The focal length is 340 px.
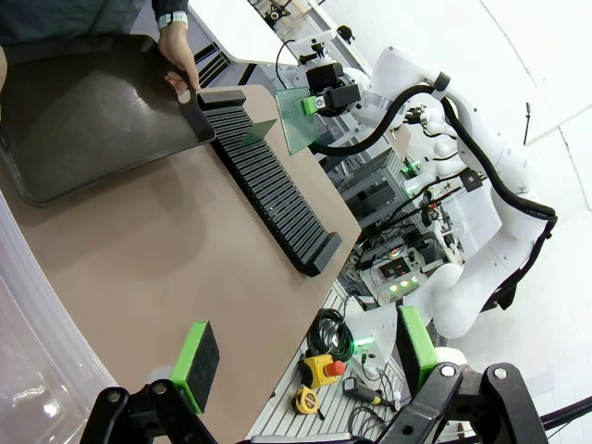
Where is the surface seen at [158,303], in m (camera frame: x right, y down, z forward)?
(-0.200, 0.112, 0.452)

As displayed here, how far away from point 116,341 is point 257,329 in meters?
0.265

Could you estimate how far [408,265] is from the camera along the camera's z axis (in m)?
2.867

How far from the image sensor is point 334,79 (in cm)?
52.4

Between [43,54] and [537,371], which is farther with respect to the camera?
[537,371]

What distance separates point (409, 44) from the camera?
2825mm

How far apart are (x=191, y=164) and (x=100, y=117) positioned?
0.697 ft

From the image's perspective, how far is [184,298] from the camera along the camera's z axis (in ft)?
1.614

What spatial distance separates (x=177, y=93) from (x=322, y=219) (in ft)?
1.676

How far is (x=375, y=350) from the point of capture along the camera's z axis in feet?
3.073

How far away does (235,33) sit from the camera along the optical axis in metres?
1.020

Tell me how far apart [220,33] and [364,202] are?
2112 mm

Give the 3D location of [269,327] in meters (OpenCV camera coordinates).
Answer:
(-0.049, 0.188, 0.605)

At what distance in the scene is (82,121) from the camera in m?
0.433

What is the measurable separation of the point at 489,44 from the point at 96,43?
3.320 meters

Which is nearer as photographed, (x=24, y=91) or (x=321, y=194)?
(x=24, y=91)

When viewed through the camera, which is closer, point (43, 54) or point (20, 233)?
point (20, 233)

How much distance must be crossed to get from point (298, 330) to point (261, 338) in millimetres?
108

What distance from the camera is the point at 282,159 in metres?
0.903

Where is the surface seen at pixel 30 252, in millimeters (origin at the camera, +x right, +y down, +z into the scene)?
(-259, 25, 254)

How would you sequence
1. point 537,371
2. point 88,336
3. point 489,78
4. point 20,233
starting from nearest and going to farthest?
point 20,233 → point 88,336 → point 537,371 → point 489,78

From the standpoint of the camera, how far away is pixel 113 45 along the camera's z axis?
1.729ft

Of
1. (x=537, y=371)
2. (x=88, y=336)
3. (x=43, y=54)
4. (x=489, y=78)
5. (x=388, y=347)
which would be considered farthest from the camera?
(x=489, y=78)
